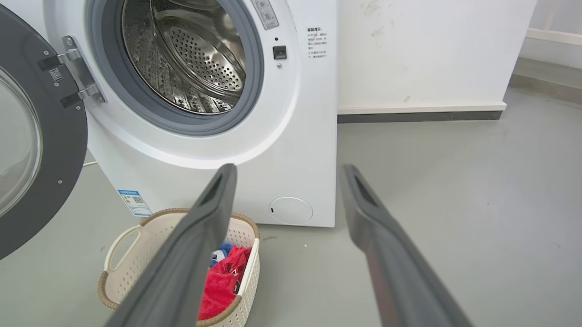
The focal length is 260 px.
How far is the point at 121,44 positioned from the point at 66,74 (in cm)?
12.1

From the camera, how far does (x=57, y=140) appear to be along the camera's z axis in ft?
1.540

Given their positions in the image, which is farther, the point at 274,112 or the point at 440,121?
the point at 440,121

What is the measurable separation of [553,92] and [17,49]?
1.896m

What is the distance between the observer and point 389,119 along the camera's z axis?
111.9 centimetres

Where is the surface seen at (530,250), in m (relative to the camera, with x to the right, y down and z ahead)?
(0.580, 0.211, 0.625)

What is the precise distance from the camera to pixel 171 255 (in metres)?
0.069

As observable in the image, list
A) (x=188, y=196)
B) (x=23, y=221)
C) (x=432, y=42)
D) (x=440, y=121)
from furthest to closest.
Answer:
(x=440, y=121)
(x=432, y=42)
(x=188, y=196)
(x=23, y=221)

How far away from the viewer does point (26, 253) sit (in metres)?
0.746

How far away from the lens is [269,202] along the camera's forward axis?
2.162 feet

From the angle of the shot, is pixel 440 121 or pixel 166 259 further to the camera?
pixel 440 121

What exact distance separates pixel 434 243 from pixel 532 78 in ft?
3.884

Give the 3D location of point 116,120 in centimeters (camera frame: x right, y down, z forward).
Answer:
(-40.2, -10.0, 57.6)

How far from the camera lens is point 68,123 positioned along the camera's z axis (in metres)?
0.483

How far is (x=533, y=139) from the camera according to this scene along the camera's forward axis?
3.106 feet

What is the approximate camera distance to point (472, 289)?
57.4cm

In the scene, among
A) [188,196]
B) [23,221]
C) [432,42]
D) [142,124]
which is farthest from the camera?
[432,42]

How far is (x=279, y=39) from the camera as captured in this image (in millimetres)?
426

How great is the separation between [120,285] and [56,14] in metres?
0.542

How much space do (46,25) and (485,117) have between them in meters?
1.412

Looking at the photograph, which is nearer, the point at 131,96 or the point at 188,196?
the point at 131,96

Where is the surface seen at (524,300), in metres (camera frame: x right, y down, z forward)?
(0.492, 0.291, 0.542)

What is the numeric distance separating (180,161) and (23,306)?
0.559m
